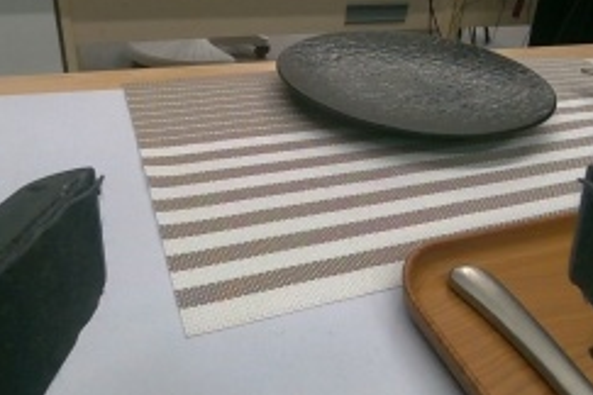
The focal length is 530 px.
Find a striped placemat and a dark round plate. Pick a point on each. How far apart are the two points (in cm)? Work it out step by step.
Striped placemat: pixel (301, 198), depth ≈ 28.6 cm
Dark round plate: pixel (408, 81), depth ≈ 43.0 cm
Difference in the image plane ≈ 12.5 cm
Depth difference = 43.0 - 28.6 = 14.4 cm
Straight-line distance = sqrt(difference in the image plane^2 + depth difference^2) = sqrt(12.5^2 + 14.4^2) = 19.1 cm
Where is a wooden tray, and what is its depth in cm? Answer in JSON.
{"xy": [521, 249], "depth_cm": 25.4}
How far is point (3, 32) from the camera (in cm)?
127.2
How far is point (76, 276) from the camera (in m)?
0.083
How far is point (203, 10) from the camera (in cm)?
144.9
